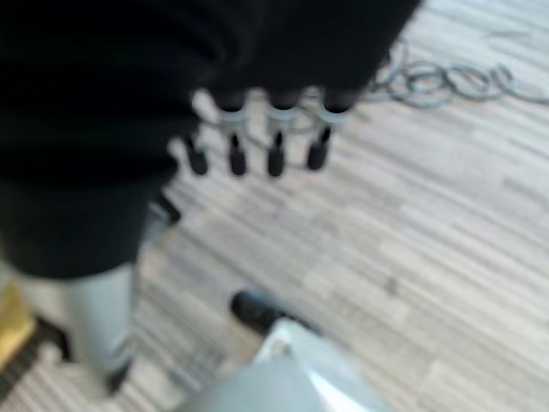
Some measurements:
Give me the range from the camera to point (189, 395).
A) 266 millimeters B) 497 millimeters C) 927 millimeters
B) 497 millimeters
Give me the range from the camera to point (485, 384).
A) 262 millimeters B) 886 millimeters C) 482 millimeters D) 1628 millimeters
C) 482 millimeters
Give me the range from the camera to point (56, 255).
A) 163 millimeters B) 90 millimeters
B) 90 millimeters
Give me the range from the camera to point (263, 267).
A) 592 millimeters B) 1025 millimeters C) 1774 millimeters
A) 592 millimeters
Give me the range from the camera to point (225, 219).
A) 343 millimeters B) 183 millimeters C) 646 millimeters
C) 646 millimeters
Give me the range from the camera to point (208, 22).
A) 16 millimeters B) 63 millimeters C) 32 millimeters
B) 63 millimeters
